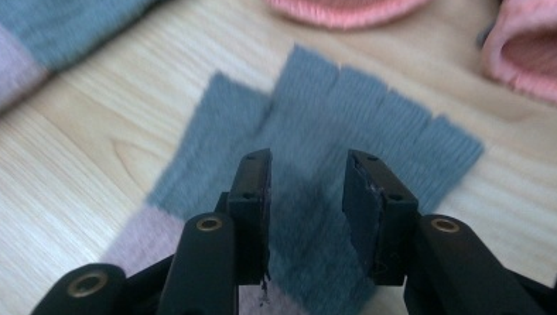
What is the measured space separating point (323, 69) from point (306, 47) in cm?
2.1

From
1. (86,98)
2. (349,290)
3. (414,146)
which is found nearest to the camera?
(349,290)

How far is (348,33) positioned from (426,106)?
5.7 cm

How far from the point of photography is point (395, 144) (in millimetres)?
125

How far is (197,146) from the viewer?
0.464 feet

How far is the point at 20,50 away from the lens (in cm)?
14.4

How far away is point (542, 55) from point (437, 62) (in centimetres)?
4.1

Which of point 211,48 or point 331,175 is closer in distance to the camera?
point 331,175

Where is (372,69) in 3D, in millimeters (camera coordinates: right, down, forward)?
(48, -45, 157)

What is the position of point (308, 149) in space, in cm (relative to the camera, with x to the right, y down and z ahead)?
(1.2, -0.3, 12.2)

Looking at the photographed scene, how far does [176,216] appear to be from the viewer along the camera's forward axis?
0.130 m

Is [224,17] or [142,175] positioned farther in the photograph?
[224,17]

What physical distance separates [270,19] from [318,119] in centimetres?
7.5

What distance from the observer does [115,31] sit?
0.534 ft

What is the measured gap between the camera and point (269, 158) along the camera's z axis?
9.5 cm

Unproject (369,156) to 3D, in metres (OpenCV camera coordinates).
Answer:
(0.028, 0.000, 0.095)

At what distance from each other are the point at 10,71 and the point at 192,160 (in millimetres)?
94

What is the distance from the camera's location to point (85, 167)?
0.139 metres

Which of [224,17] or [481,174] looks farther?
[224,17]

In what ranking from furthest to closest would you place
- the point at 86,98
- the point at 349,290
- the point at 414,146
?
the point at 86,98 > the point at 414,146 > the point at 349,290

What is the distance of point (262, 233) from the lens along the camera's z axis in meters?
0.074

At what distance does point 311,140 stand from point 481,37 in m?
0.118

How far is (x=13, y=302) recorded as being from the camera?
11.8 cm
